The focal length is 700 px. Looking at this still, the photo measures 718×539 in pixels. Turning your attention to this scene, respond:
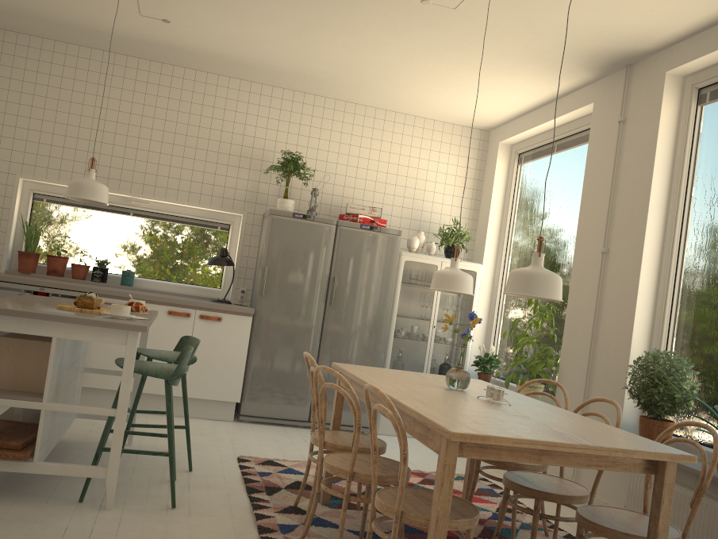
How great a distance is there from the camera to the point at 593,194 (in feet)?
15.9

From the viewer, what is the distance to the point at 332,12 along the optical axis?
14.7ft

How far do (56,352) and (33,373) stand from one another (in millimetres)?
152

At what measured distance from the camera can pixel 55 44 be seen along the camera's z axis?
585cm

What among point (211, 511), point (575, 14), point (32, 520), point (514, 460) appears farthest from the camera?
point (575, 14)

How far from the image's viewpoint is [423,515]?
2.40 metres

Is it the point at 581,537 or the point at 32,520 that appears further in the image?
the point at 32,520

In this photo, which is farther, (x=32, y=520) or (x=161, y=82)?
(x=161, y=82)

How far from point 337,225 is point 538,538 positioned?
3.06m

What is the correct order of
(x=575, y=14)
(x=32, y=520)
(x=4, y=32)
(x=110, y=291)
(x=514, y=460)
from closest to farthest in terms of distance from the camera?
(x=514, y=460), (x=32, y=520), (x=575, y=14), (x=110, y=291), (x=4, y=32)

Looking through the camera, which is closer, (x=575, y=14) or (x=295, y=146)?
(x=575, y=14)

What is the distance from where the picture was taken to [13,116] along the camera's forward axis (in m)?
5.77

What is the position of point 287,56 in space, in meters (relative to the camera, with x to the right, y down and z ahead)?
(-0.55, -1.64, 5.44)

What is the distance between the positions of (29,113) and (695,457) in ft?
18.0

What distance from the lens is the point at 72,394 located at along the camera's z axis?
404cm

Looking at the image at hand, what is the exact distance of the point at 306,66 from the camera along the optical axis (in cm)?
561

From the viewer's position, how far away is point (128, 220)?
6143 millimetres

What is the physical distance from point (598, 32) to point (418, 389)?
2504 mm

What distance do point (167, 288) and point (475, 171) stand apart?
3061mm

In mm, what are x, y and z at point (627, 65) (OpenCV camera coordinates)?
(1768, -1340, 4642)

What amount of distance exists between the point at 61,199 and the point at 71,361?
2.65 m

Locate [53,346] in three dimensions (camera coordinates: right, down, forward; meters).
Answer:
(-1.38, 0.35, 3.18)

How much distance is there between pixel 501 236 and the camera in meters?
6.53
